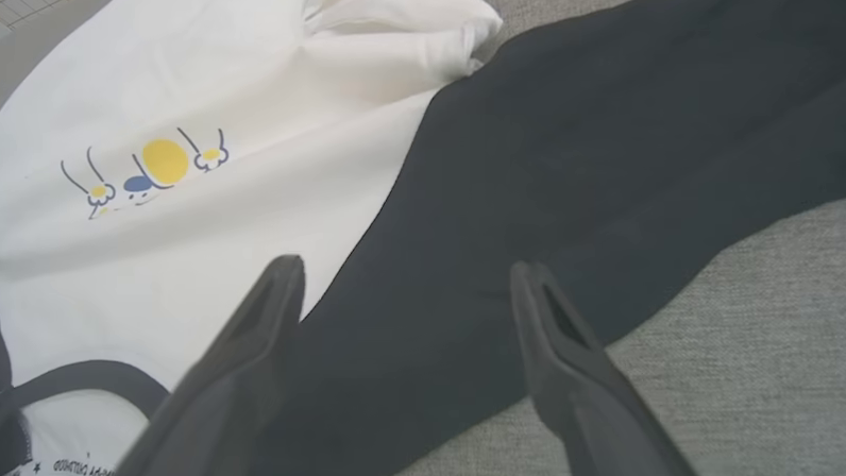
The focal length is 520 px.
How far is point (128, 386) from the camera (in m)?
0.23
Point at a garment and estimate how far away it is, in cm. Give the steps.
Pixel: (707, 107)
Edges: (555, 23), (694, 275)
Apparent size = √((694 - 555)² + (275 - 23)²) = 288 px
Physical size ≈ 9.6 cm
Distance = focal length · physical size / apparent size = 520 · 9.6 / 288 = 17.3 cm
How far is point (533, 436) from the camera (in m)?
0.16
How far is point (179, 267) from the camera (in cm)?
24.1
